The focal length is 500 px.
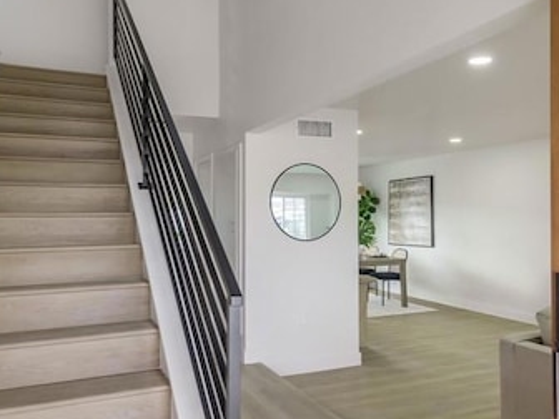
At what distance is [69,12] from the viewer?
207 inches

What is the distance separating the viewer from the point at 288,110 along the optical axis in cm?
342

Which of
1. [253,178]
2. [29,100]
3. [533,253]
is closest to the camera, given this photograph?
[29,100]

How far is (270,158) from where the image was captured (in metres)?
4.46

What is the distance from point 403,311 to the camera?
7381mm

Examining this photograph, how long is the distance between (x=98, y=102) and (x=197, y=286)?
101 inches

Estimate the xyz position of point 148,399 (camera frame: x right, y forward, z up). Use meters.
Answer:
(-0.50, 1.91, -0.73)

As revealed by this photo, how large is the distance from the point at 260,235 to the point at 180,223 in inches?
90.7

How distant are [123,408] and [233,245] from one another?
2.88 m

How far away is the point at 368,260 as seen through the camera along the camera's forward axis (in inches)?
287

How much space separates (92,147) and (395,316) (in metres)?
5.08

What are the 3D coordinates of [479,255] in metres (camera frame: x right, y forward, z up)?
(2.95, 7.33, -0.67)

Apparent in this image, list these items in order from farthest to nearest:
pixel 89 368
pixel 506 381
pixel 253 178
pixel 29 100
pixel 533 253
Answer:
pixel 533 253
pixel 253 178
pixel 29 100
pixel 506 381
pixel 89 368

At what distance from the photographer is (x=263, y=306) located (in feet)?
14.6

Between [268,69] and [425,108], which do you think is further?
[425,108]

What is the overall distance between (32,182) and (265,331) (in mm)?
2368

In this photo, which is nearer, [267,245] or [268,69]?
[268,69]

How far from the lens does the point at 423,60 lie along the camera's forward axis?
2.19m

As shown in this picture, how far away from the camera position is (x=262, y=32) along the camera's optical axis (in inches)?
148

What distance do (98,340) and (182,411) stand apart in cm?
48

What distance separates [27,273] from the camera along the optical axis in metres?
2.35

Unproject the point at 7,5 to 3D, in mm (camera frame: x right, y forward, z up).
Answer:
(-2741, 4996, 2055)

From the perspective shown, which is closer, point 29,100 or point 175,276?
point 175,276
